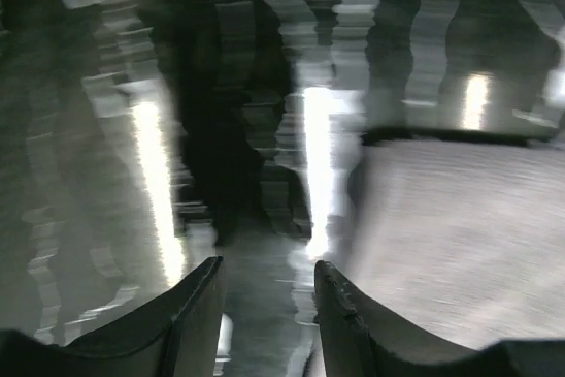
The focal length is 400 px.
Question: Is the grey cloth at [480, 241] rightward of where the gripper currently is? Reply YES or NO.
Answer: YES.

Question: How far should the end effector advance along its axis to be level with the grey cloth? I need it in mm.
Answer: Something like 21 mm.

